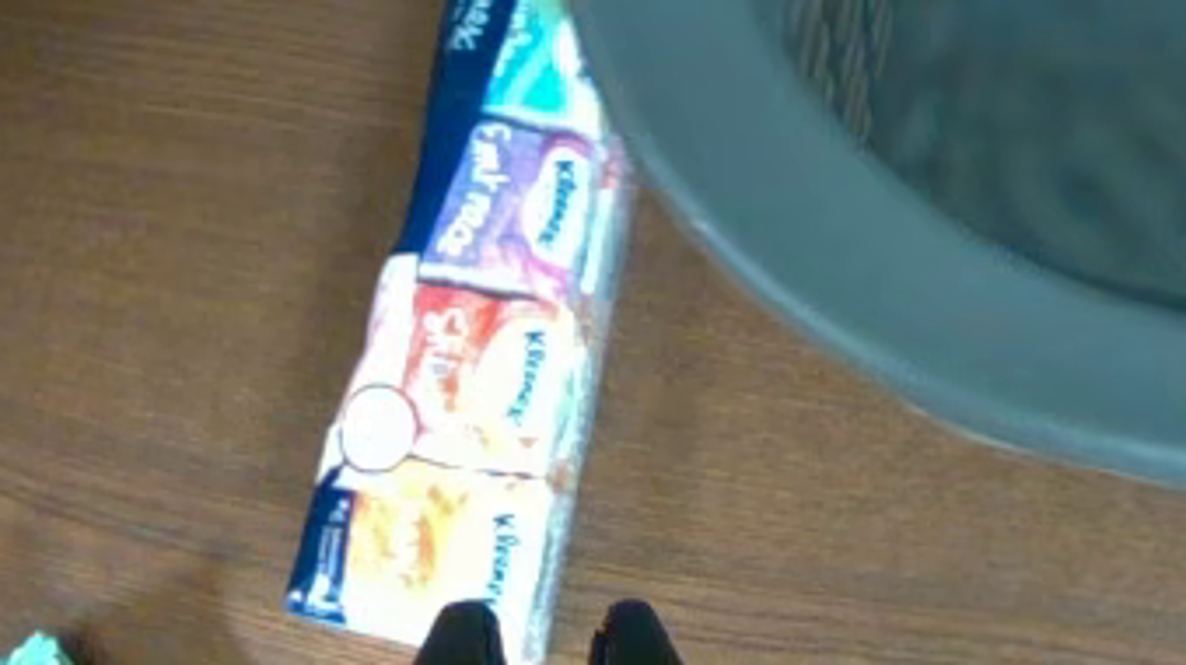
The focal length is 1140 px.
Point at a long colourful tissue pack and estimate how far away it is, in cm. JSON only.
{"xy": [435, 533], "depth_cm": 33.4}
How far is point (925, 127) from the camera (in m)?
0.372
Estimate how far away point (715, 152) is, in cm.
11.5
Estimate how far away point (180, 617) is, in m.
0.396
